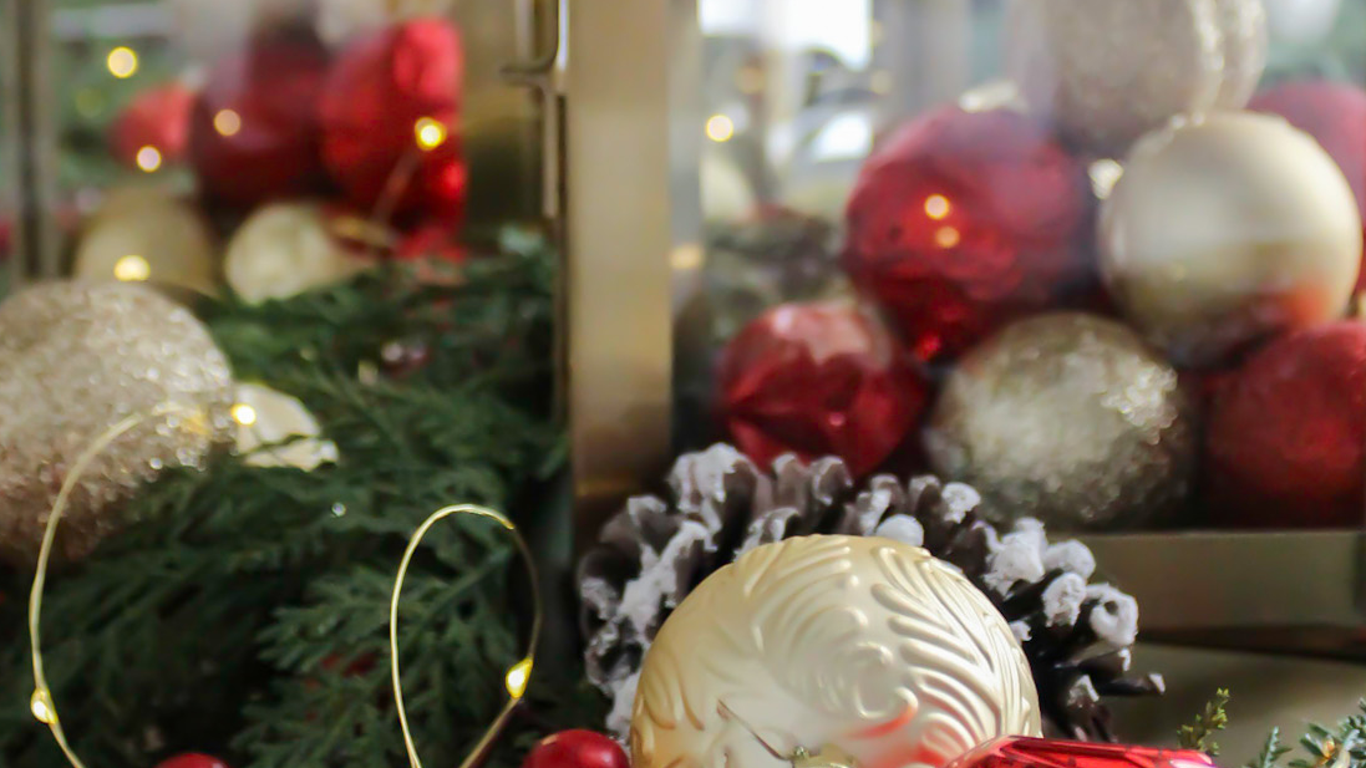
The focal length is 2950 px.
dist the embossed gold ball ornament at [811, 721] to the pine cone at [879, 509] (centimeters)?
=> Roughly 6.4 cm in a straight line.
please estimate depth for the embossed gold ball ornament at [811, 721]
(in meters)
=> The camera is 0.411 m from the embossed gold ball ornament at [811, 721].
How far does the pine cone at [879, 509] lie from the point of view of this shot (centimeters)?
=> 47.0 cm.
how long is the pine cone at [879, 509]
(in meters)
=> It's 0.087 m long.
